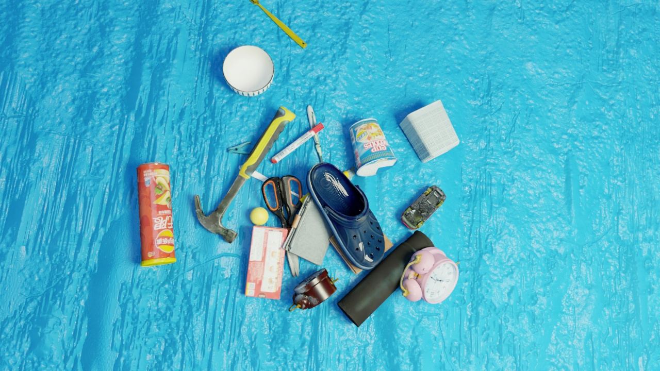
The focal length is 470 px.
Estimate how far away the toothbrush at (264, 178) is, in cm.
107.7
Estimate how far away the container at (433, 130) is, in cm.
109.9
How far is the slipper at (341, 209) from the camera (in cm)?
100.0
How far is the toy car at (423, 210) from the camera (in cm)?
108.1
